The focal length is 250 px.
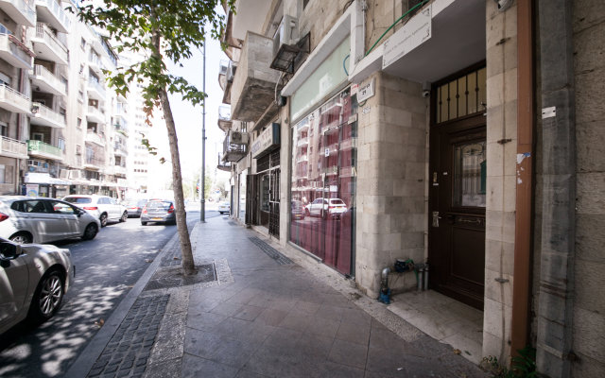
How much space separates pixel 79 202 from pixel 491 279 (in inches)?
656

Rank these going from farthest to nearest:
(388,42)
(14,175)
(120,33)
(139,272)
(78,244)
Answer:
(14,175), (78,244), (139,272), (120,33), (388,42)

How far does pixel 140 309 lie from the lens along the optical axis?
3.67 metres

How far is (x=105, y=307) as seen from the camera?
3857mm

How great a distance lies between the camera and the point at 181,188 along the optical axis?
5270 mm

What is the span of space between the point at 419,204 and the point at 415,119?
1.51 m

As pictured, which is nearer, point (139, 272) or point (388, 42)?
point (388, 42)

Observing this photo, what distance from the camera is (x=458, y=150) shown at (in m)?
4.00

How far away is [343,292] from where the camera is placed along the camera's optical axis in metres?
4.31

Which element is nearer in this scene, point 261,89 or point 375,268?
point 375,268

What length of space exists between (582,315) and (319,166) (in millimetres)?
4801

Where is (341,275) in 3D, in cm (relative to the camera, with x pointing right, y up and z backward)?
(79, -174, -496)

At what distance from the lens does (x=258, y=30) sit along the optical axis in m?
12.1

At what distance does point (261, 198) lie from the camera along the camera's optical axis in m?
12.3

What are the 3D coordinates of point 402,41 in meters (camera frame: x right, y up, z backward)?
(1.39, 2.06, -3.43)

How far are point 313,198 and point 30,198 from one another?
28.1 ft

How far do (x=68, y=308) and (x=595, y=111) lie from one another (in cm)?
651

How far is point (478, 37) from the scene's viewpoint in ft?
10.5

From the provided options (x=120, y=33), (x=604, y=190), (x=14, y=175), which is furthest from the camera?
(x=14, y=175)

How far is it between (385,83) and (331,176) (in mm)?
2216

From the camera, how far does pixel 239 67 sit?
9.01 m

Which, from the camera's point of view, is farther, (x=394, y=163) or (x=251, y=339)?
(x=394, y=163)

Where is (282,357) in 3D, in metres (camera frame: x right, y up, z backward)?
(-0.21, -1.76, -2.58)
